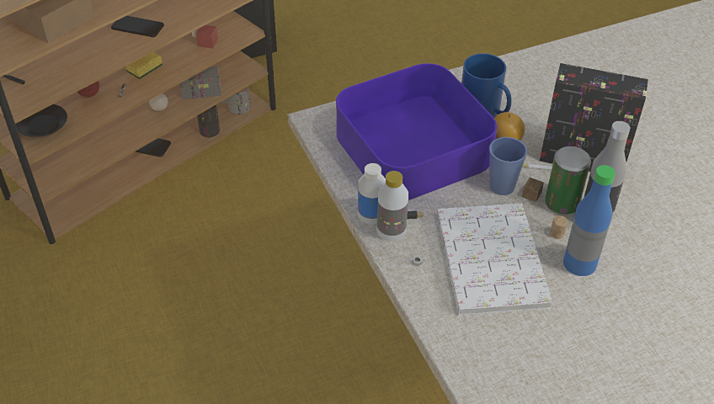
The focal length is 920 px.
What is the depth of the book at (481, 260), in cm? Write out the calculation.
True size ≈ 16.4 cm
Edge pixels: (449, 268), (535, 249)
Size in the image = sqrt((535 - 449)^2 + (268 - 249)^2) = 88 px
Depth = focal length * true size / size in the image = 920 * 16.4 / 88 = 171.5 cm
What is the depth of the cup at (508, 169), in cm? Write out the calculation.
True size ≈ 10.8 cm
Edge pixels: (508, 137), (508, 194)
Size in the image = 194 - 137 = 57 px
Depth = focal length * true size / size in the image = 920 * 10.8 / 57 = 174.3 cm
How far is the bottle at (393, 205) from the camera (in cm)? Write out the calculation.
True size ≈ 5.1 cm
Edge pixels: (378, 205), (407, 206)
Size in the image = sqrt((407 - 378)^2 + (206 - 205)^2) = 29 px
Depth = focal length * true size / size in the image = 920 * 5.1 / 29 = 161.8 cm
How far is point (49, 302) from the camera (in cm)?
254.8
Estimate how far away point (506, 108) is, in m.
1.879
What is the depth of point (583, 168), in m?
1.662
